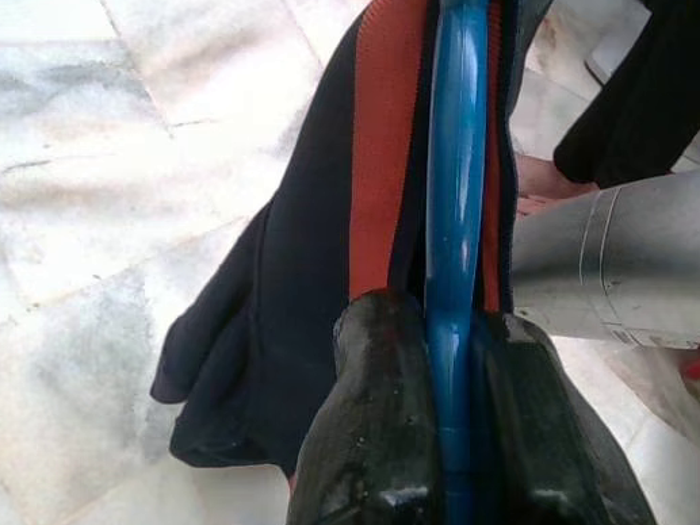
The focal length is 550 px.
[request] What's the depth to point (100, 146), in centimetres? Leave out the unit.
[reply] 86.0
[request] What's the depth of point (436, 332) in this frame, in centimetres? Leave out the unit.
[reply] 8.6
[request] Point (33, 91) to point (150, 366), how far, in centimetres? Leave out the unit.
[reply] 47.2
[request] Which sits closer to the camera, point (33, 91) or point (444, 230), in this frame?
[reply] point (444, 230)
